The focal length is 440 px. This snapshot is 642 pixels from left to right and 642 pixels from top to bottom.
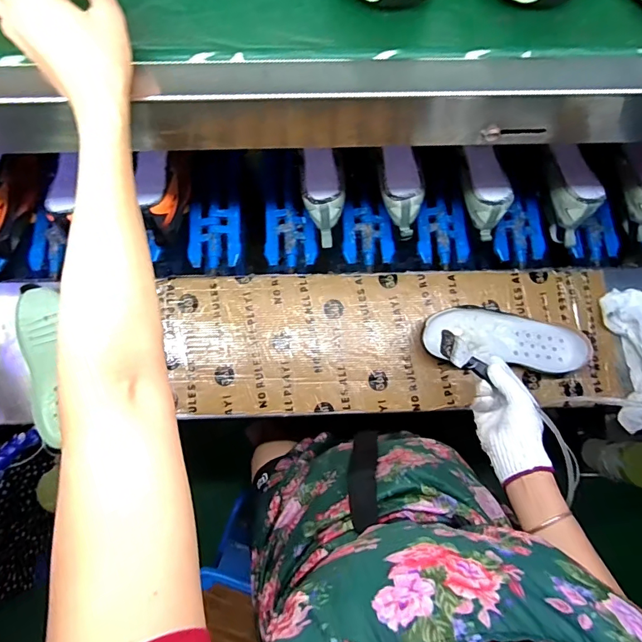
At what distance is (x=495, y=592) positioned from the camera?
0.244 meters

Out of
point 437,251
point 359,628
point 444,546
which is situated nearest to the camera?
point 359,628

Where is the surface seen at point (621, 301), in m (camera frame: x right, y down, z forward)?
(0.490, -0.032, 0.704)

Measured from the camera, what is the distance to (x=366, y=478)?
1.689ft

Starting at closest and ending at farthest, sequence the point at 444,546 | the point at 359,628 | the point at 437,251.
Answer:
1. the point at 359,628
2. the point at 444,546
3. the point at 437,251

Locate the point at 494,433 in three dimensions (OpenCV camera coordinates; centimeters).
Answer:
(21.9, 14.2, 54.6)

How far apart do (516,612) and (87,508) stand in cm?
23.9

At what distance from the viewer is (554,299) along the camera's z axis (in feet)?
2.396

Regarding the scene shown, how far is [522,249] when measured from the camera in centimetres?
78.6

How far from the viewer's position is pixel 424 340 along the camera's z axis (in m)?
0.673

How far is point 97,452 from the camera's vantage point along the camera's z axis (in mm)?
259

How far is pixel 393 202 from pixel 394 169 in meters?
0.067

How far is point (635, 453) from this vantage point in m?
0.708

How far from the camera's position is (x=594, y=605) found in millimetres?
249

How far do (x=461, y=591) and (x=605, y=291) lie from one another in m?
0.659

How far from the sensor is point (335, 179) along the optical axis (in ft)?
2.328

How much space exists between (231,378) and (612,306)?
625 mm

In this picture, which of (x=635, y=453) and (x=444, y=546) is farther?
(x=635, y=453)

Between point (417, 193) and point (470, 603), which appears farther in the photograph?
point (417, 193)

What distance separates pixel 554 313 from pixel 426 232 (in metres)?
0.257

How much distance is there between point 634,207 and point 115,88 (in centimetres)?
78.8

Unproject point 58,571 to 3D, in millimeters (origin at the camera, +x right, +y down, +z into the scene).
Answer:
(-133, 128, 224)

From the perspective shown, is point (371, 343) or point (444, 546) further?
point (371, 343)
